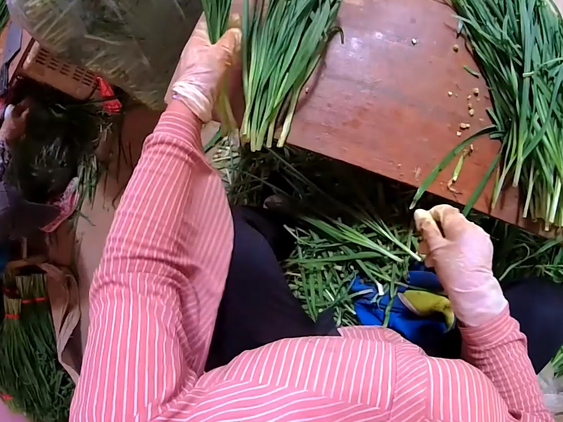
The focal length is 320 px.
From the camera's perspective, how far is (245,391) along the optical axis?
204 millimetres

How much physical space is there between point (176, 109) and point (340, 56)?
0.265 meters

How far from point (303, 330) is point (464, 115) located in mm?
384

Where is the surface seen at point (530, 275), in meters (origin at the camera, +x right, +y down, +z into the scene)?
(0.576, 0.161, 0.581)

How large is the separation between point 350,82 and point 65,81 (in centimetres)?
81.0

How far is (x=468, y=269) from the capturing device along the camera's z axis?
288 millimetres

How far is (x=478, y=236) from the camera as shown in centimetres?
29.9

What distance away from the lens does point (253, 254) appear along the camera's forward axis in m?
0.390

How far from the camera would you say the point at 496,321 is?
10.45 inches

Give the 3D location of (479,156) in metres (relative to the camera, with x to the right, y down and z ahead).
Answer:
(0.285, -0.078, 0.400)

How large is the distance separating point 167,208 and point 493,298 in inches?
13.44

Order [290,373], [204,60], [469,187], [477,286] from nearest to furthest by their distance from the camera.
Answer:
[290,373]
[477,286]
[204,60]
[469,187]

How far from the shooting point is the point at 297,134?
0.455 meters

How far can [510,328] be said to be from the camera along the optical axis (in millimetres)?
265

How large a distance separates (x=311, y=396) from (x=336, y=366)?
0.042 m

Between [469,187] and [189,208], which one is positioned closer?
[189,208]

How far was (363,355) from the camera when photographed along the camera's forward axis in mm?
260

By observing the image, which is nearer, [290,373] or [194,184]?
[290,373]

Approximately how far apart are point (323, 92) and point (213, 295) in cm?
31.6

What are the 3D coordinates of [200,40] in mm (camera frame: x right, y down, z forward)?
(-100, -196, 332)

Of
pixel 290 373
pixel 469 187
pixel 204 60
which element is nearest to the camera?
pixel 290 373

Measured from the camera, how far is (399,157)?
425 mm

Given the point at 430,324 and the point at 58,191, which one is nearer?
the point at 430,324
